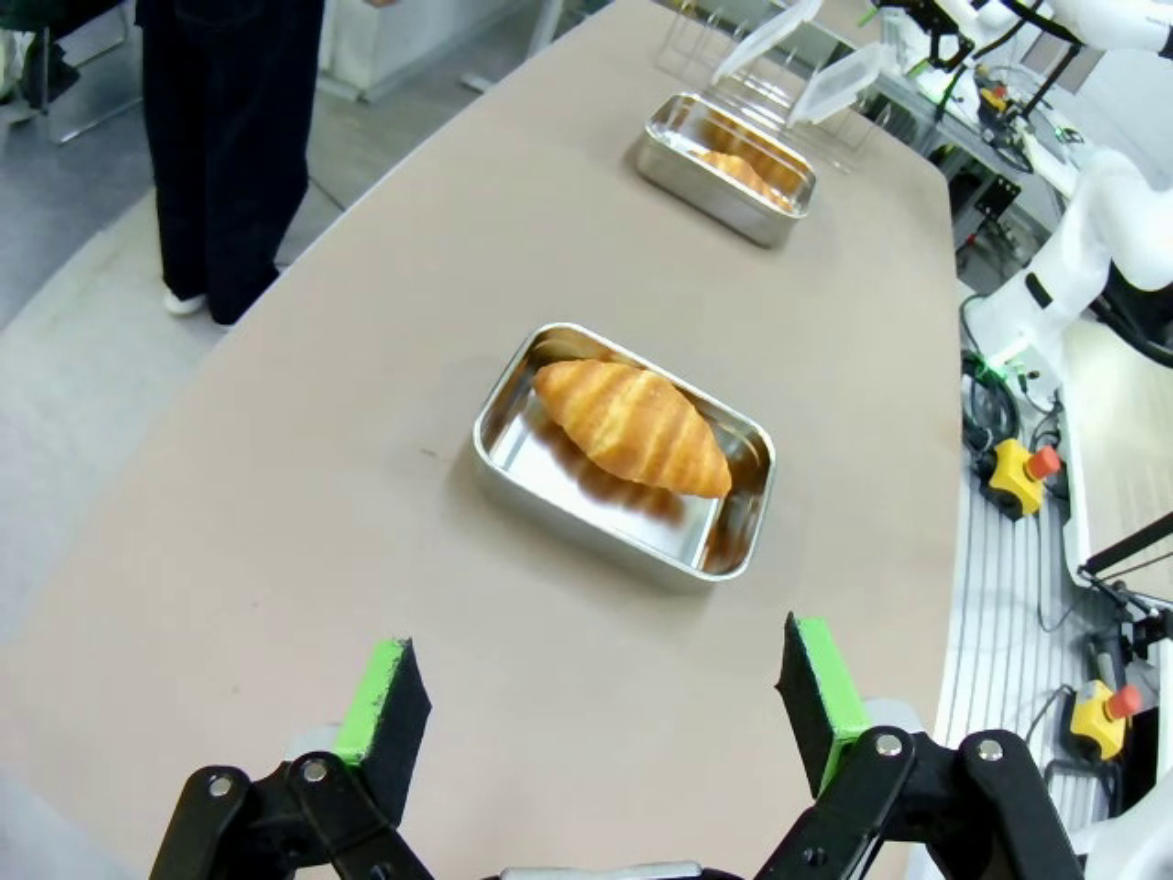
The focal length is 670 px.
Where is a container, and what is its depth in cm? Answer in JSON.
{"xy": [702, 523], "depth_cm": 46.0}
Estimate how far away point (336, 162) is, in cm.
176.7
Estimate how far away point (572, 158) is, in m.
0.618
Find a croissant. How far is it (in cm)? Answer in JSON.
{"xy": [620, 411], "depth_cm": 42.1}
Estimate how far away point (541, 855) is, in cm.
32.3
